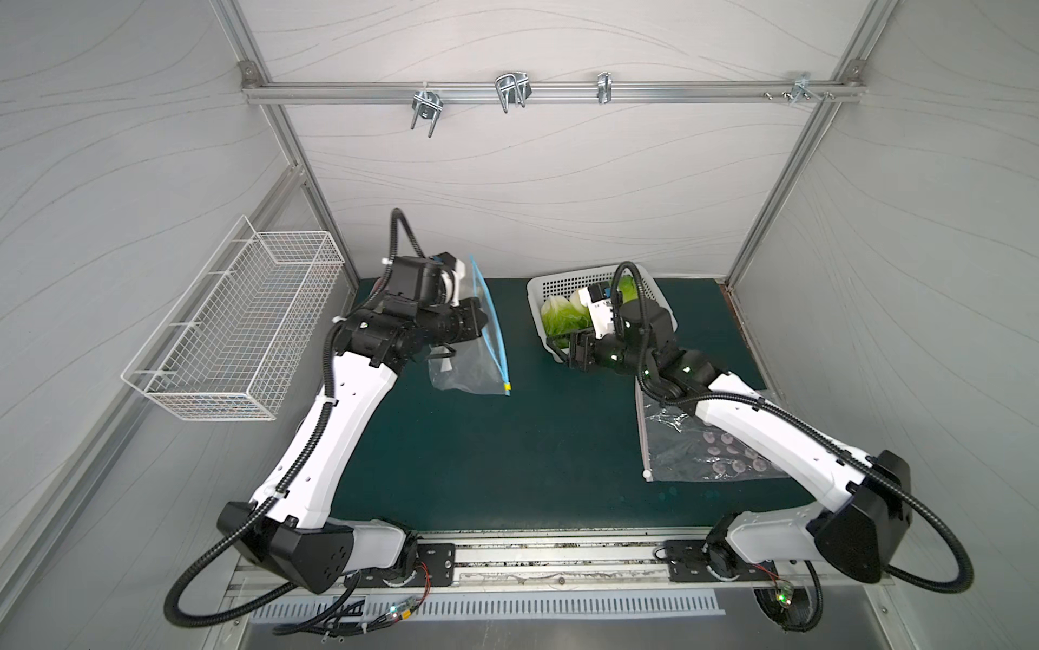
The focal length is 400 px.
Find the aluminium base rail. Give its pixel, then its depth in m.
(524, 556), 0.765 m
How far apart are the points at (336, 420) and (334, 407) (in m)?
0.014
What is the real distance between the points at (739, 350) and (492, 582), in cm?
84.1
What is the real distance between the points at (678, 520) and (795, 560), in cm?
30.4
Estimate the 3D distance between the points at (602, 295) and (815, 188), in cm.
66.4
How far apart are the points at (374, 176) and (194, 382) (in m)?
0.596
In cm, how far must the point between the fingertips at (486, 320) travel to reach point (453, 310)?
10.8
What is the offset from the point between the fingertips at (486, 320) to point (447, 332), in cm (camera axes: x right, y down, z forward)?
-4.4, 1.7, -12.8
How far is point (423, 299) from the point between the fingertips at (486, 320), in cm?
19.9
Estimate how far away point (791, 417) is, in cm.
47.2
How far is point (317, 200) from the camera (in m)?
1.009
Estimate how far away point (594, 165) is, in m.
0.982
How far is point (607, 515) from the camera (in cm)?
81.8
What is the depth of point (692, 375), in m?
0.544
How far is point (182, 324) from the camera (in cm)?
62.0
